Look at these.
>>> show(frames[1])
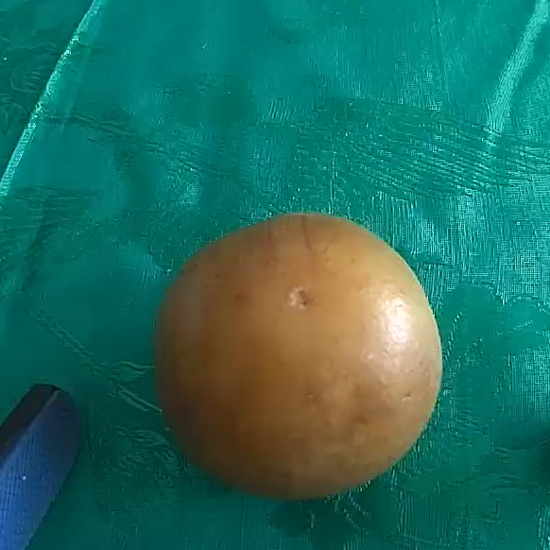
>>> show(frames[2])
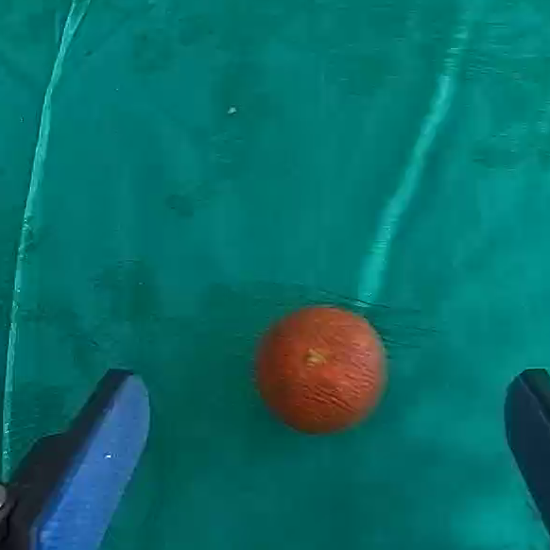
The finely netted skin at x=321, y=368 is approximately 3.1 cm in width.
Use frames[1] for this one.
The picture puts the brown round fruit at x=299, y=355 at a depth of 7.4 cm.
